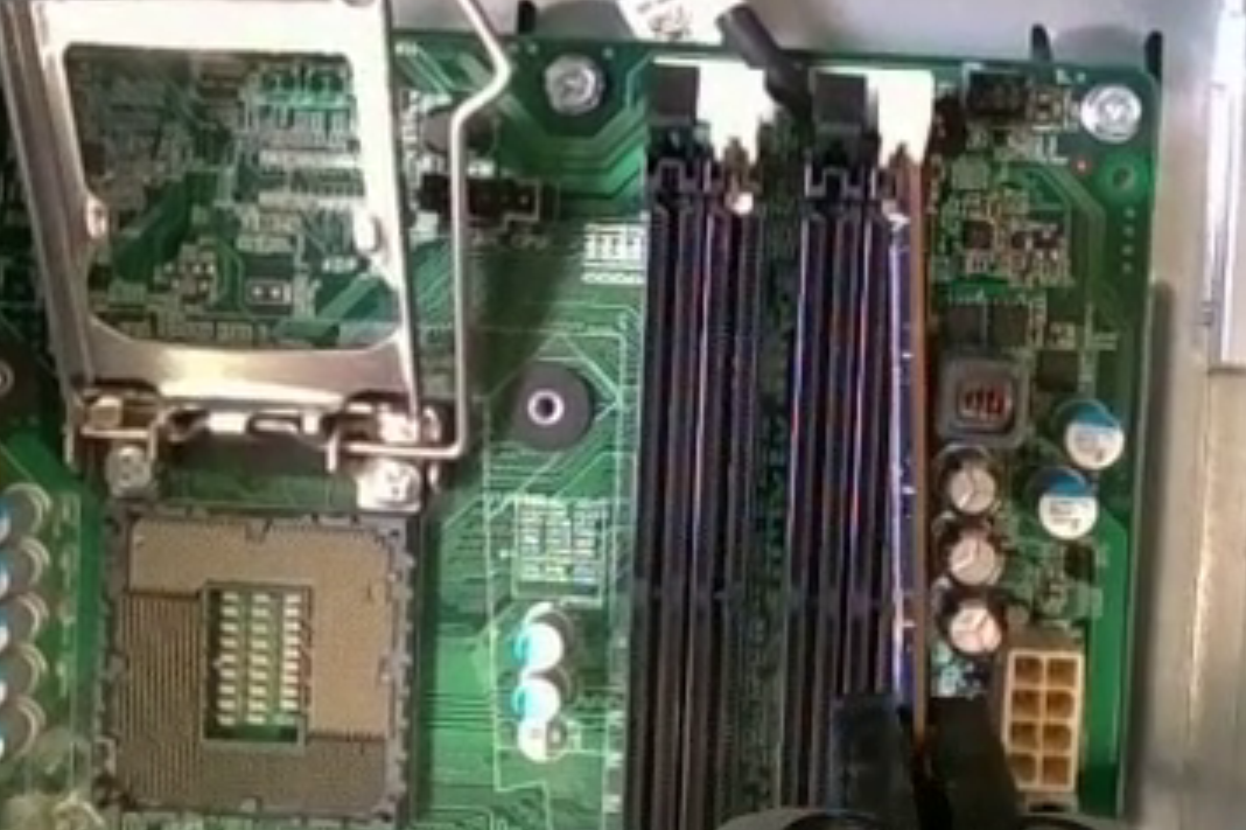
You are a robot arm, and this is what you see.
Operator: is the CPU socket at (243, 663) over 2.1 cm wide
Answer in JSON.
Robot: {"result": true}
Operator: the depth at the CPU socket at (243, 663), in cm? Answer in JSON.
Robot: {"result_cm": 18.8}
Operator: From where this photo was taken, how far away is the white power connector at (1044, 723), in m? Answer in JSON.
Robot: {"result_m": 0.180}
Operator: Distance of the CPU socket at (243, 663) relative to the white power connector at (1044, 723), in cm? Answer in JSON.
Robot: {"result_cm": 10.9}
